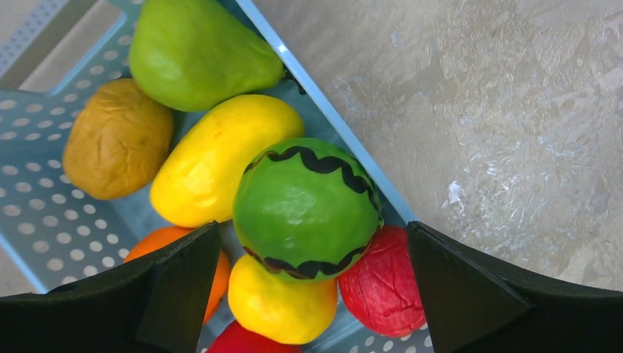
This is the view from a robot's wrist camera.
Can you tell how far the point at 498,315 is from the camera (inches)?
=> 3.1
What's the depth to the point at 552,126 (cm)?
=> 21.8
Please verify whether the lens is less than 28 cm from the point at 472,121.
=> Yes.
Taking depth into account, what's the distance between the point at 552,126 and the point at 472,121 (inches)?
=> 2.1
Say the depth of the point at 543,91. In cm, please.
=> 21.6
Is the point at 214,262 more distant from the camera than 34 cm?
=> No.
